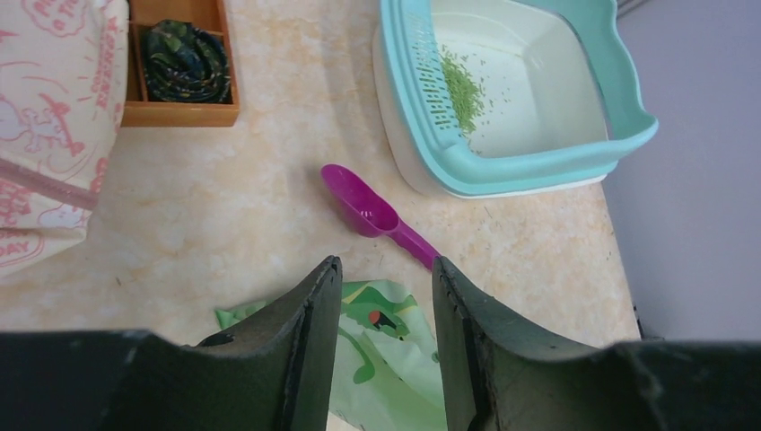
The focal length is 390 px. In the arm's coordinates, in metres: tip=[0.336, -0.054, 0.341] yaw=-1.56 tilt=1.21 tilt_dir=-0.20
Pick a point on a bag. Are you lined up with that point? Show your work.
Bag: at (62, 35)
Spot straight below the gripper: (246, 306)
Offset right in the picture ≈ -0.166 m
Offset up in the picture ≈ 0.174 m
Picture right, in the arm's axes = (cos(yaw), sin(yaw)) = (cos(-1.56), sin(-1.56)) = (0.011, -1.000)
Picture up, in the arm's axes = (-sin(yaw), cos(yaw)) = (1.000, 0.011)
Move = offset right × picture right + offset up × picture up = -0.166 × (0.011, -1.000) + 0.174 × (1.000, 0.011) = (0.172, 0.168) m
Target = tip + move = (0.336, -0.054) + (0.172, 0.168) = (0.508, 0.114) m
Distance to move = √(0.172² + 0.168²) = 0.240 m
Lined up (within 0.02 m)? 0.240 ≥ 0.02, so no
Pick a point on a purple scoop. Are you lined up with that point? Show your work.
Purple scoop: at (371, 215)
Spot straight below the gripper: (246, 306)
Offset right in the picture ≈ 0.143 m
Offset up in the picture ≈ 0.119 m
Picture right, in the arm's axes = (cos(yaw), sin(yaw)) = (cos(-1.56), sin(-1.56)) = (0.011, -1.000)
Picture up, in the arm's axes = (-sin(yaw), cos(yaw)) = (1.000, 0.011)
Move = offset right × picture right + offset up × picture up = 0.143 × (0.011, -1.000) + 0.119 × (1.000, 0.011) = (0.121, -0.142) m
Target = tip + move = (0.336, -0.054) + (0.121, -0.142) = (0.457, -0.196) m
Distance to move = √(0.121² + (-0.142)²) = 0.187 m
Lined up (within 0.02 m)? 0.187 ≥ 0.02, so no
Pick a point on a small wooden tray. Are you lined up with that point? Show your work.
Small wooden tray: at (162, 109)
Spot straight below the gripper: (246, 306)
Offset right in the picture ≈ -0.107 m
Offset up in the picture ≈ 0.183 m
Picture right, in the arm's axes = (cos(yaw), sin(yaw)) = (cos(-1.56), sin(-1.56)) = (0.011, -1.000)
Picture up, in the arm's axes = (-sin(yaw), cos(yaw)) = (1.000, 0.011)
Move = offset right × picture right + offset up × picture up = -0.107 × (0.011, -1.000) + 0.183 × (1.000, 0.011) = (0.182, 0.109) m
Target = tip + move = (0.336, -0.054) + (0.182, 0.109) = (0.518, 0.055) m
Distance to move = √(0.182² + 0.109²) = 0.212 m
Lined up (within 0.02 m)? 0.212 ≥ 0.02, so no
